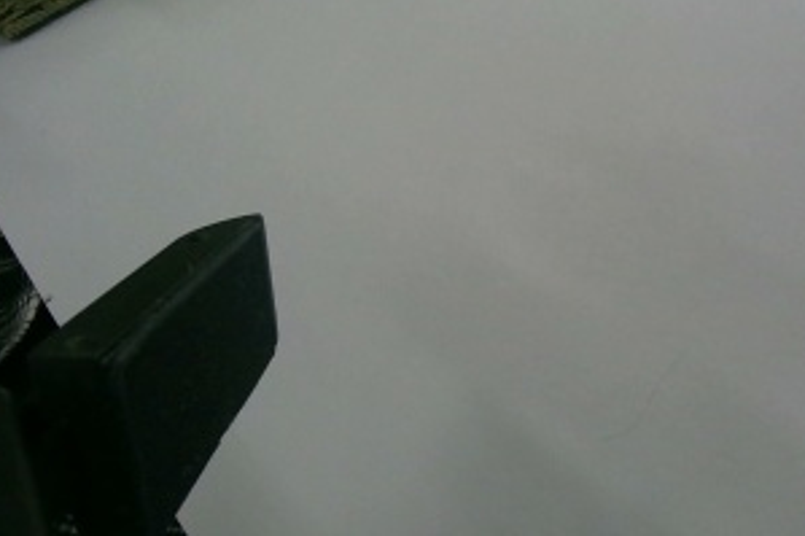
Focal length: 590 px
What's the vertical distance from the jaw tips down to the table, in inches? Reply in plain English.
The drop is 4 inches.
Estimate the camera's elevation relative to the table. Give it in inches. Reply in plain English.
The camera is at 8 inches.
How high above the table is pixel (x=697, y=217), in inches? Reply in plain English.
Its height is 0 inches.
